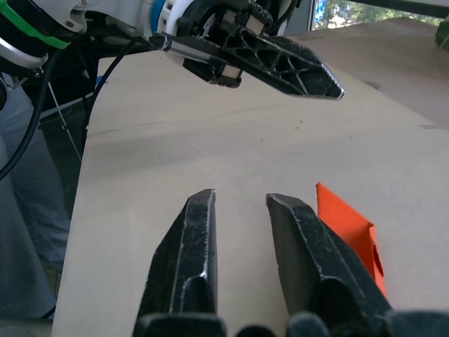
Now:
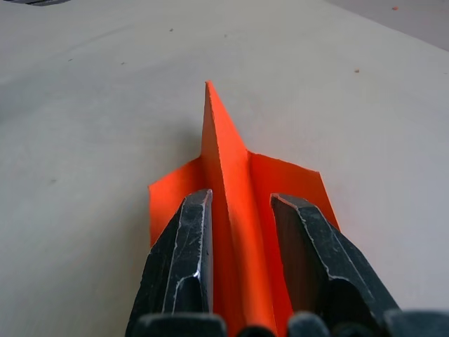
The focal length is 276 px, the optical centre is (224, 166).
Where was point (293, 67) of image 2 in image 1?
[402, 178]
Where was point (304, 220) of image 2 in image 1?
on the gripper
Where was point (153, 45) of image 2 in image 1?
[276, 130]
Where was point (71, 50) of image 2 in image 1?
[207, 118]
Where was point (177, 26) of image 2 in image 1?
[296, 119]
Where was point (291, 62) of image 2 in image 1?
[400, 173]
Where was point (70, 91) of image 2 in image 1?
[207, 151]
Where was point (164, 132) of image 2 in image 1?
hidden
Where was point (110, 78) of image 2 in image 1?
[240, 149]
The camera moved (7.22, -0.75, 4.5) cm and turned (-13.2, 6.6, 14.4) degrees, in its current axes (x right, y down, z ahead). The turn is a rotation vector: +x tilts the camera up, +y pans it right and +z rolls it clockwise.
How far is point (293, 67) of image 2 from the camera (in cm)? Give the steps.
Match in image 1: (402, 178)
Lens distortion: small
Corrected for the turn = (402, 178) rotated by (13.2, -6.6, -14.4) degrees = (355, 76)
Disparity in x = 355 - 293 = 62 px
Pixels from centre = 355 - 224 = 131 px
Depth = (focal length × move right - pixels from centre × move ahead) / disparity = (276 × 7.22 - 131 × 4.5) / 62 = (1992.72 - 589.5) / 62 = 1403.22 / 62 = 22.6 cm
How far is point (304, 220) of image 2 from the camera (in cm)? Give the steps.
Match in image 1: it moves with the camera, so can't triangulate
Depth ≈ 7.4 cm
